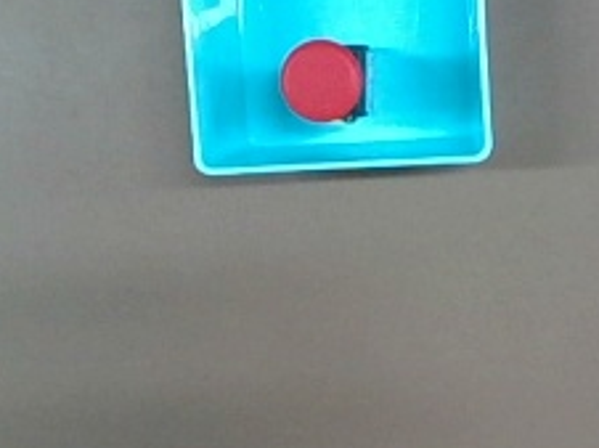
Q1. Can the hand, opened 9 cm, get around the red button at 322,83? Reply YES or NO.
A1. YES

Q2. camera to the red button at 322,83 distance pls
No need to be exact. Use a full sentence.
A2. The range from the camera to the red button at 322,83 is 48 cm.

